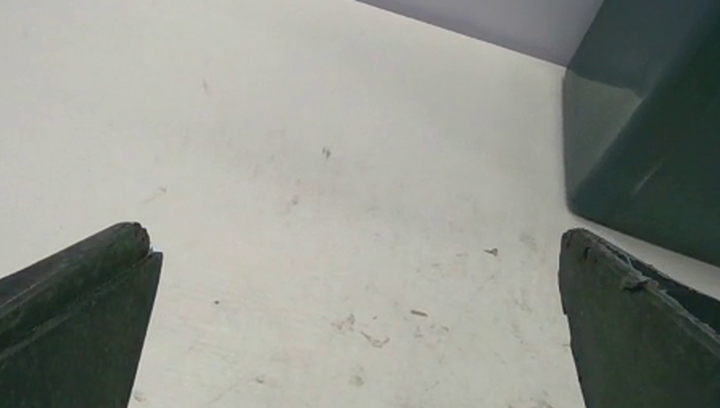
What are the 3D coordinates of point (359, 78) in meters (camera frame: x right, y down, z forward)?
(0.000, -0.116, 0.633)

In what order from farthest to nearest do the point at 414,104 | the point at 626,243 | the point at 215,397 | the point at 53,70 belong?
1. the point at 414,104
2. the point at 626,243
3. the point at 53,70
4. the point at 215,397

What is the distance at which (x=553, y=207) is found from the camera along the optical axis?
0.597m

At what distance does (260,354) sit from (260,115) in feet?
0.695

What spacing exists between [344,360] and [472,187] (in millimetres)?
203

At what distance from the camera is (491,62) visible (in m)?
0.707

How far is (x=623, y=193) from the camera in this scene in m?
0.557

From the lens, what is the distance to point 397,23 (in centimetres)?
70.6

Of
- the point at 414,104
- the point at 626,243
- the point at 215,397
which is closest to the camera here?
the point at 215,397

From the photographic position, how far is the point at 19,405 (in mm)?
98

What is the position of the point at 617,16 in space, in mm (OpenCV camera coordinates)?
(231, -168, 603)

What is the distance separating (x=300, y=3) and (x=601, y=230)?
0.360 metres

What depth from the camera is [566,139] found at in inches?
25.59

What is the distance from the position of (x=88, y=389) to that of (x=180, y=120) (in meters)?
0.447

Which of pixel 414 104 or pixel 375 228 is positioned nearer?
pixel 375 228

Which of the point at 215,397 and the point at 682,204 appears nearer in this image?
the point at 215,397

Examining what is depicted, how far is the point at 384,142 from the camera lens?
591mm

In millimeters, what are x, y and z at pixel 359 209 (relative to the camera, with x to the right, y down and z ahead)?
(0, 4, 538)

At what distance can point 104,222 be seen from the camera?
0.472 metres

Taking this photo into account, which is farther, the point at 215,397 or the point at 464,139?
the point at 464,139

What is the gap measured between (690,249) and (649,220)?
5.2 centimetres

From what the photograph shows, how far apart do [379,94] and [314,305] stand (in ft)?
0.765

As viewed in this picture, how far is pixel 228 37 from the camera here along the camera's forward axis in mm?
621
